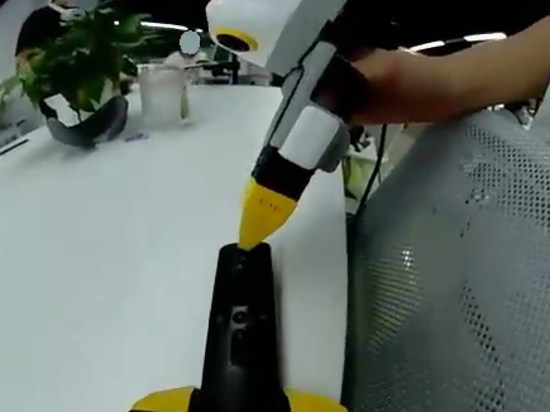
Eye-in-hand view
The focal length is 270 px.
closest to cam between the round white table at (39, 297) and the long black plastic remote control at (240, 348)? The long black plastic remote control
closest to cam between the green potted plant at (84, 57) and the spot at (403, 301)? The spot at (403, 301)
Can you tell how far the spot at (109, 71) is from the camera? 42.4 centimeters
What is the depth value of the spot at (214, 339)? 11.9 centimeters
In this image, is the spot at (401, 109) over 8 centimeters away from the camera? Yes
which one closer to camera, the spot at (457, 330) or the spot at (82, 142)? The spot at (457, 330)
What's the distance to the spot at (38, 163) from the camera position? 37.7 centimeters
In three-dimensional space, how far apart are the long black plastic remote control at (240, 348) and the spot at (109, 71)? 56.9 centimeters
